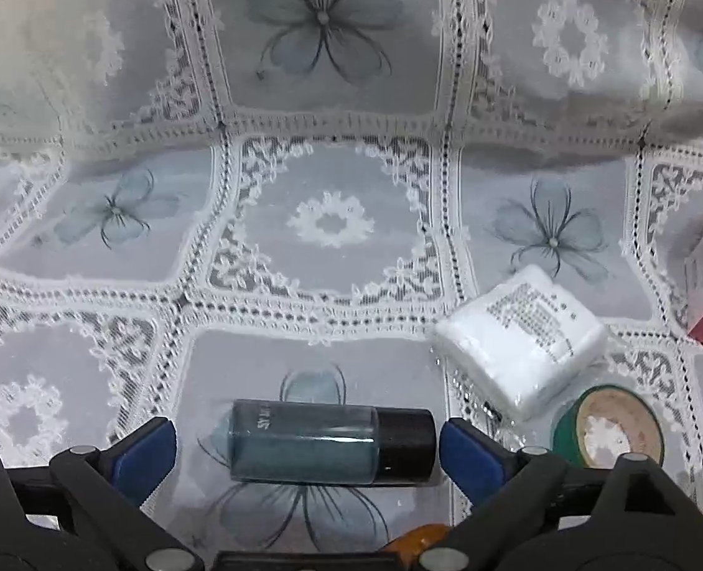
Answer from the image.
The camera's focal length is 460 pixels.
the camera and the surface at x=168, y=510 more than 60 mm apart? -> yes
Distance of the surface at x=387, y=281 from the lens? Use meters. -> Somewhere near 0.216 m.
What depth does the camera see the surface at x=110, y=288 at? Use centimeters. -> 19.6 cm from the camera.
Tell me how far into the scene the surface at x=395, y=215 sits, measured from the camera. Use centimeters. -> Somewhere near 24.5 cm.
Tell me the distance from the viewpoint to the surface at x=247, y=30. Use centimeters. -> Estimated at 19.3 cm.
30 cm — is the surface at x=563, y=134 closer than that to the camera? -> yes
